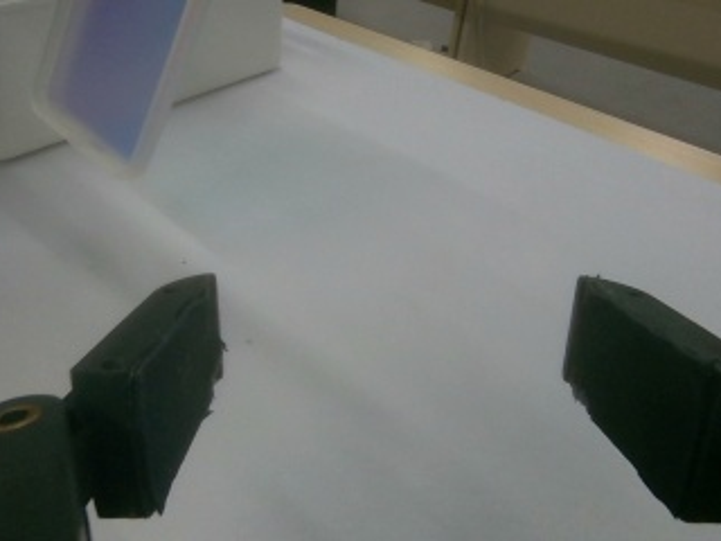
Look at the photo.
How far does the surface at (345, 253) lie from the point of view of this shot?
0.279 m

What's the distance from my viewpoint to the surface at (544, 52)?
2.352 m

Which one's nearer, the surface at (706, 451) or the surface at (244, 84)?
the surface at (706, 451)

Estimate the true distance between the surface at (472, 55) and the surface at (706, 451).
1.999 m

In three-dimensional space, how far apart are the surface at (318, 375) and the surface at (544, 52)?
2.554 m

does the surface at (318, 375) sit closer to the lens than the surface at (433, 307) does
yes

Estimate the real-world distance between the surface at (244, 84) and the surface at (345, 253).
0.230 m

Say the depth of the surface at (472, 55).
1.845 m

